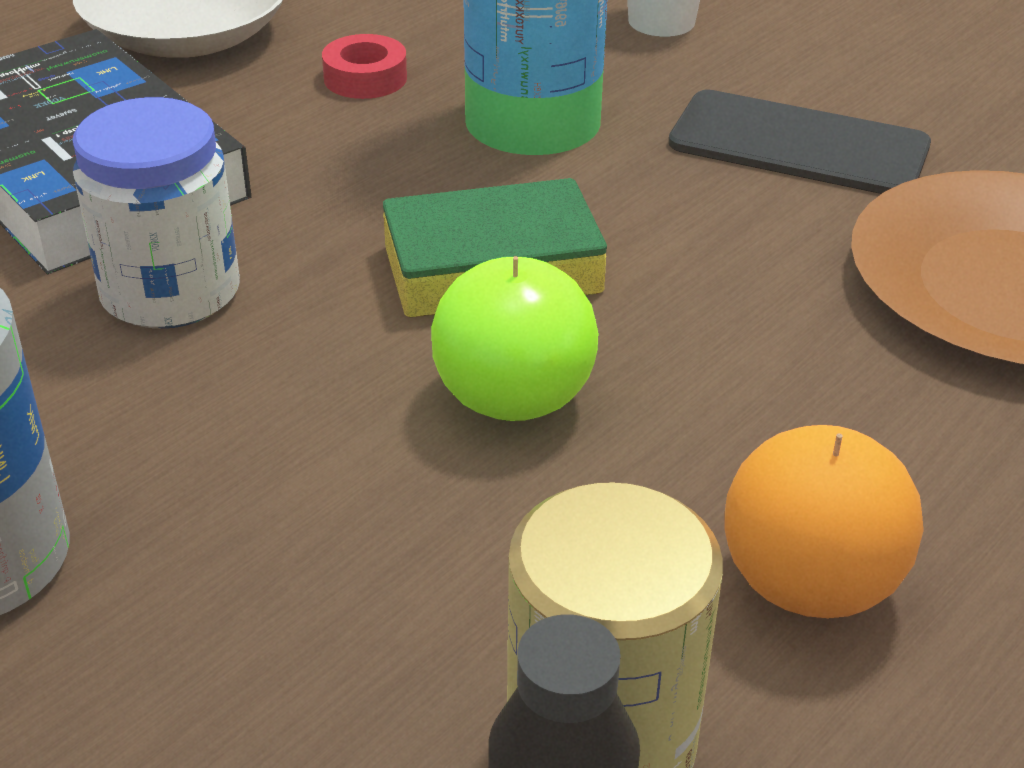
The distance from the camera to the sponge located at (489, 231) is 799 mm.
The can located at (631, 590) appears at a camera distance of 493 mm.
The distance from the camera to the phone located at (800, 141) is 923 mm.
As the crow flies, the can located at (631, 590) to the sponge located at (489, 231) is 345 mm.
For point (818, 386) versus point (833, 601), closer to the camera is point (833, 601).
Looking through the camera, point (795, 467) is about 595 mm away.
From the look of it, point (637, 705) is 505 mm from the camera.
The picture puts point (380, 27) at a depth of 1058 mm.
